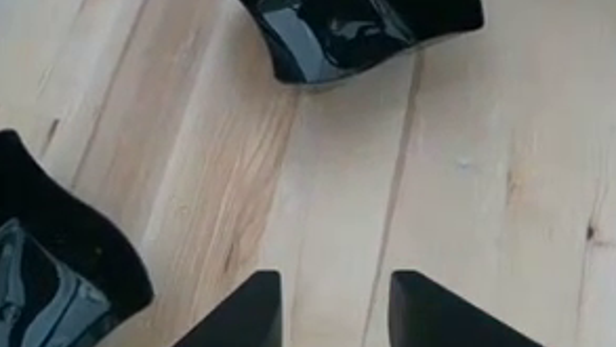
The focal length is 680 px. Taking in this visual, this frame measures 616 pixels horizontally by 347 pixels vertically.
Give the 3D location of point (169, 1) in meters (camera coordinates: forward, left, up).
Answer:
(0.300, 0.062, 0.076)

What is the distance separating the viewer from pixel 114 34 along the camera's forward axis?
0.29m

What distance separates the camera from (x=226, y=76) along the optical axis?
0.935 ft

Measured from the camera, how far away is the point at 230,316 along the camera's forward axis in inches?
3.42

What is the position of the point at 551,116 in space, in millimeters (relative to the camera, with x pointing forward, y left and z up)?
(284, -99, 23)

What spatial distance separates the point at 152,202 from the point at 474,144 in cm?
12.9

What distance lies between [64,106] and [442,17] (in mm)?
157

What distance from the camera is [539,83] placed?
29.1 centimetres

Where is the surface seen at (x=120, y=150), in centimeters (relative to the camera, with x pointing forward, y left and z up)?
(26.8, 7.5, 0.9)

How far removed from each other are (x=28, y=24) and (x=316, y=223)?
0.15 meters

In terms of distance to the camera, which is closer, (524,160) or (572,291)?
(572,291)

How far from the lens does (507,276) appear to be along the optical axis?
0.25 meters

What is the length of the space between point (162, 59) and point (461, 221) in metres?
0.14

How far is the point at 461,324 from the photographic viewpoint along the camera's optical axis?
0.09 meters

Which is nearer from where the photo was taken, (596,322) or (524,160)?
(596,322)

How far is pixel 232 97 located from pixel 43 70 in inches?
3.19

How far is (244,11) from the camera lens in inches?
11.77

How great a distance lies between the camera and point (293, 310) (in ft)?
0.80

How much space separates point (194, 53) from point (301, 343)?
13.0 centimetres

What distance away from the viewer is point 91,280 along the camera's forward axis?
23.9 centimetres

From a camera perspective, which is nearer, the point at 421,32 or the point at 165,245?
the point at 165,245
